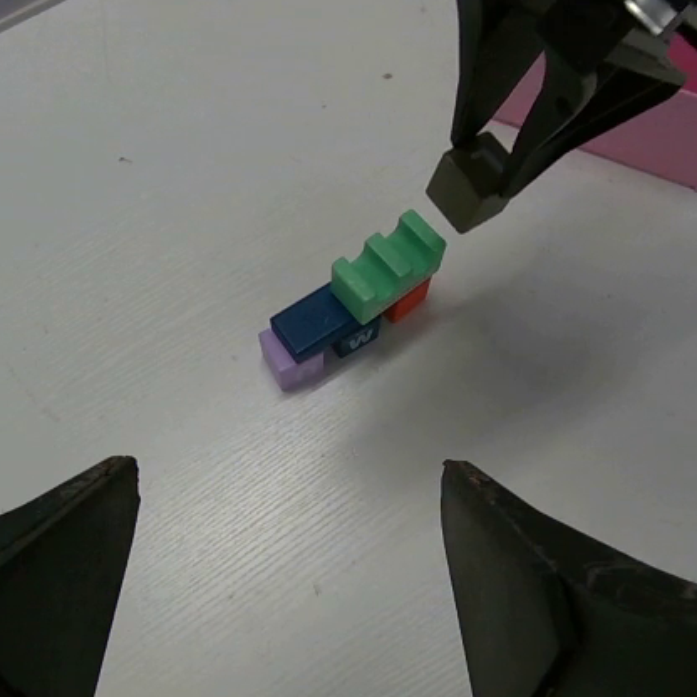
Say which is more distant from the camera: the pink tray near 684,141 or the green block near 397,260. -> The pink tray.
So how far away from us is the dark blue brick near 315,322 in this picture? Write numbers in words. -> Fifteen inches.
What's the distance from my viewpoint to the lilac block near 290,372? Write numbers in words. -> Fifteen inches.
